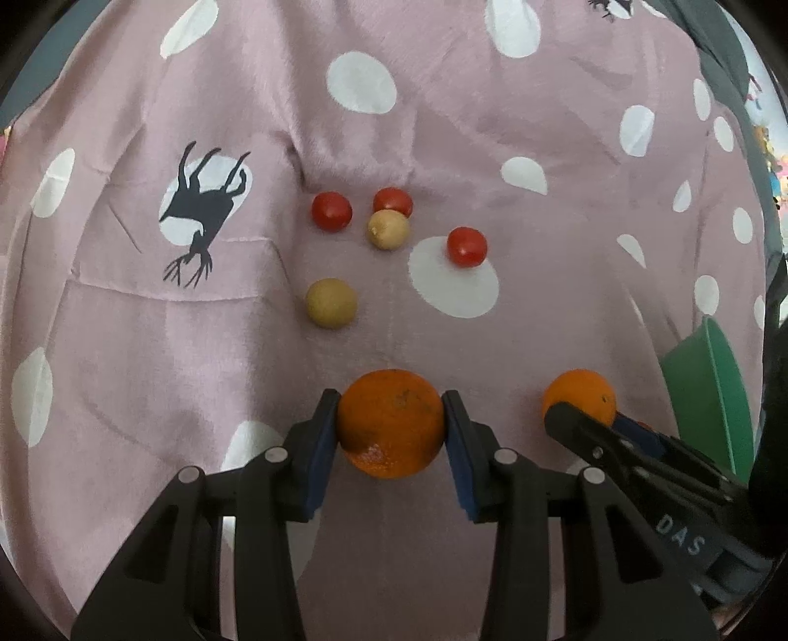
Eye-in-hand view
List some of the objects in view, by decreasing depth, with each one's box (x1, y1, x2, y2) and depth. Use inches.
- red cherry tomato: [373, 187, 413, 217]; 7.8 in
- red cherry tomato: [447, 227, 488, 268]; 7.7 in
- red cherry tomato: [311, 192, 352, 232]; 7.2 in

